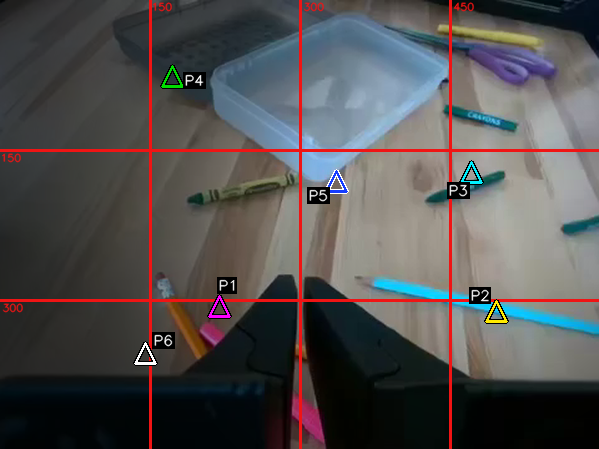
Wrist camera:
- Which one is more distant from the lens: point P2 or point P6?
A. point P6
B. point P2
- B.
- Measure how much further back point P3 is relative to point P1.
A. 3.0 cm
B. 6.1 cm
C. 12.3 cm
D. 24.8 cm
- C.
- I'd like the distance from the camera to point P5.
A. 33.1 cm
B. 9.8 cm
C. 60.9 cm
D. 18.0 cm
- A.
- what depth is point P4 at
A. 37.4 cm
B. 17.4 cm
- A.
